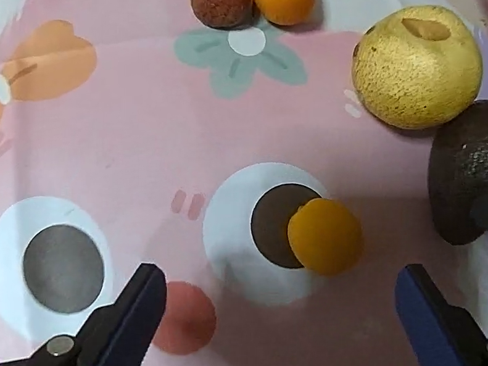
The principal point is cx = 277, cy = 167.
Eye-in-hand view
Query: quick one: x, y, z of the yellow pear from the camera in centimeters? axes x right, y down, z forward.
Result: (6.2, -4.4, 16.1)
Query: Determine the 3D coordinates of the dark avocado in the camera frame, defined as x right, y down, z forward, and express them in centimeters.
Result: (9.8, -0.6, 16.9)
